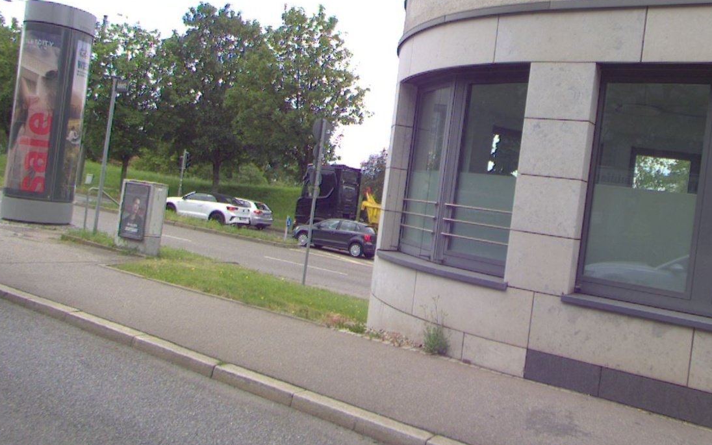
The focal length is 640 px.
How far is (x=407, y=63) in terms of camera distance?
7.40m

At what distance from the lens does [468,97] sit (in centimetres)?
657

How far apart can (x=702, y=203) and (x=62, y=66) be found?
14127 mm

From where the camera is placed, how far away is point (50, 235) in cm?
1331

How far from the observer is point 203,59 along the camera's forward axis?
41158mm

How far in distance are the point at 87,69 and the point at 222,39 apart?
27947mm

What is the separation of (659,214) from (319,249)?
2272 cm

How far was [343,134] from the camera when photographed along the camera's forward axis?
119ft

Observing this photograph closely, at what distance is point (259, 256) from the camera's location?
22450 millimetres

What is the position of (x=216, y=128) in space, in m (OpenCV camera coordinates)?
(-8.67, -5.67, 41.21)

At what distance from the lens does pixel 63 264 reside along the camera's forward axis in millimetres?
9275

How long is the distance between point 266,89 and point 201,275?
24.3 meters

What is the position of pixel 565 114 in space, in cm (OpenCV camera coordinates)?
(186, -93, 552)

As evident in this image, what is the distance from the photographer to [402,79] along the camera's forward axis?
298 inches

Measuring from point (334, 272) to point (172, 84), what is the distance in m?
28.7

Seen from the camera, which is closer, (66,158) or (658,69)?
(658,69)

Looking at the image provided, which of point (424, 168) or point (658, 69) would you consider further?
point (424, 168)

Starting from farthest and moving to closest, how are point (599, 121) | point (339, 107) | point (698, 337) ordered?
point (339, 107)
point (599, 121)
point (698, 337)

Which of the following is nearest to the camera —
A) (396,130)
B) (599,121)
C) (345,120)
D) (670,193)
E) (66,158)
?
(670,193)

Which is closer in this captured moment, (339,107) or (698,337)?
(698,337)

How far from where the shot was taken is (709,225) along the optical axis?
16.3ft

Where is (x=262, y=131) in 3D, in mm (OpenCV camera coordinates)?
(-5320, -5062, 37564)

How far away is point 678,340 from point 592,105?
2008 millimetres
